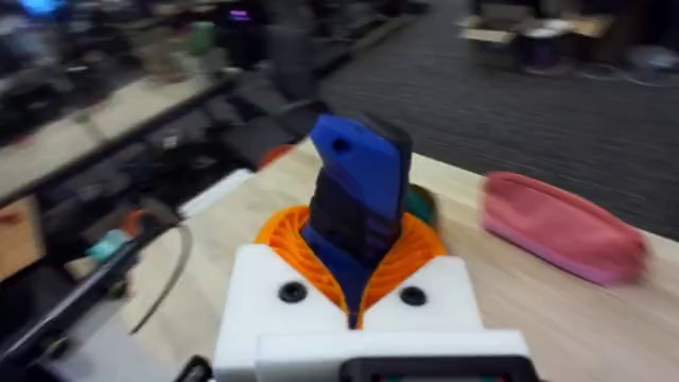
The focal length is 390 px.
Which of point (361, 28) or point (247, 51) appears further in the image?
point (361, 28)

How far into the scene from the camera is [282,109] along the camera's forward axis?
5.565ft

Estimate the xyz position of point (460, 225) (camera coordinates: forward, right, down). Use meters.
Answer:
(0.688, 0.207, 0.072)

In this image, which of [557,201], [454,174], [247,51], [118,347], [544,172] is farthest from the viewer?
[247,51]

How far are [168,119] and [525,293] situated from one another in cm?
168.7

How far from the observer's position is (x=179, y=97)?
1.820 m

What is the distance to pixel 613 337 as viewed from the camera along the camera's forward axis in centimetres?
47.3

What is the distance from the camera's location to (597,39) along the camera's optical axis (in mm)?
2687

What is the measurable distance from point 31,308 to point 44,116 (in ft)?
5.590

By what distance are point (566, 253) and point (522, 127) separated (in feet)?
6.883

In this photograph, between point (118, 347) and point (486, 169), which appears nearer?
point (118, 347)

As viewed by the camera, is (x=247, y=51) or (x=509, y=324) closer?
(x=509, y=324)

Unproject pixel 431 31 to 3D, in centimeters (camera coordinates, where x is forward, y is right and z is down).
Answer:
(419.2, 93.8, -166.4)

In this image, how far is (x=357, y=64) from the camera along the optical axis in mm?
3967

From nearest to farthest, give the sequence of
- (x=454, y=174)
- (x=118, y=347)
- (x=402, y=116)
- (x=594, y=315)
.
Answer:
(x=118, y=347)
(x=594, y=315)
(x=454, y=174)
(x=402, y=116)

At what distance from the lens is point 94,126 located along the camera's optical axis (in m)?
1.844

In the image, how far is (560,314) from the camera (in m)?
0.513

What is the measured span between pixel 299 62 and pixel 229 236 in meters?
1.048

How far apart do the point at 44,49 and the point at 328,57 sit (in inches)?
97.49

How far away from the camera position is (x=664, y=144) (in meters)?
1.986

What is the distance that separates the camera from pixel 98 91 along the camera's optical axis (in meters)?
2.346

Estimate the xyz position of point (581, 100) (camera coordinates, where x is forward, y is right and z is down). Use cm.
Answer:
(250.0, 153.2, -54.8)

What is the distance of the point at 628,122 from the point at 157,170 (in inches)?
103.04
